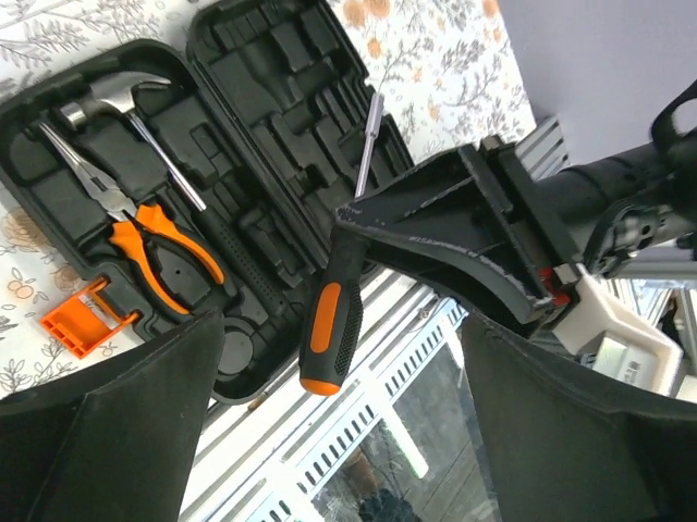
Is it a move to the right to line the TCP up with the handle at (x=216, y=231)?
no
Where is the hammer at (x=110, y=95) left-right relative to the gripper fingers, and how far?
left: 0.154 m
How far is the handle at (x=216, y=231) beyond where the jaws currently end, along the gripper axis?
about 0.146 m
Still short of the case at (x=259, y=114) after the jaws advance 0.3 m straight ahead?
no
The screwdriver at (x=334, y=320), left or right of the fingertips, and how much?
left: 0.005 m
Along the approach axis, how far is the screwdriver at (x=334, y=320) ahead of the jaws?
about 0.038 m
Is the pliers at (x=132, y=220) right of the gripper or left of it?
left
